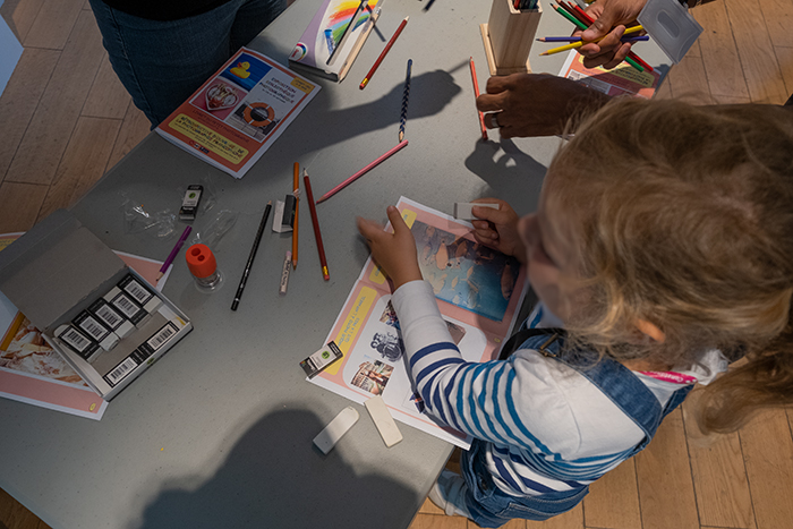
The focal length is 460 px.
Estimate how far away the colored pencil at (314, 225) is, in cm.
86.8
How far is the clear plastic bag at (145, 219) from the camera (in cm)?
86.0
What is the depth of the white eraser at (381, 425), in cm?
72.4
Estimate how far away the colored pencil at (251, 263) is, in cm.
82.8
